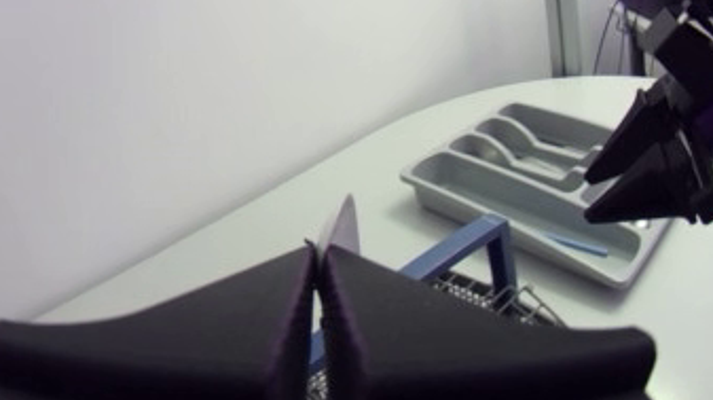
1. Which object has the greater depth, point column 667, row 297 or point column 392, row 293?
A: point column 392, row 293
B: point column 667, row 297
B: point column 667, row 297
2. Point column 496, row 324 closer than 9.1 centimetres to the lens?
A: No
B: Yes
B: Yes
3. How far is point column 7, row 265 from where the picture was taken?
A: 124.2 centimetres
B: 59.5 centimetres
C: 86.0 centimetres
B: 59.5 centimetres
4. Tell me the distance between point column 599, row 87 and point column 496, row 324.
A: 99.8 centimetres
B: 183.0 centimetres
A: 99.8 centimetres
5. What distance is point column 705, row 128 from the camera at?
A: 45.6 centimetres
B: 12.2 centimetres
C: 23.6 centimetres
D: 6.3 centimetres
C: 23.6 centimetres
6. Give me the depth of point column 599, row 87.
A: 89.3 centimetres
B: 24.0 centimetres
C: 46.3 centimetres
A: 89.3 centimetres
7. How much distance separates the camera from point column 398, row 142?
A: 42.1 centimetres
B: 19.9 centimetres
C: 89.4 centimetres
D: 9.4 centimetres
C: 89.4 centimetres
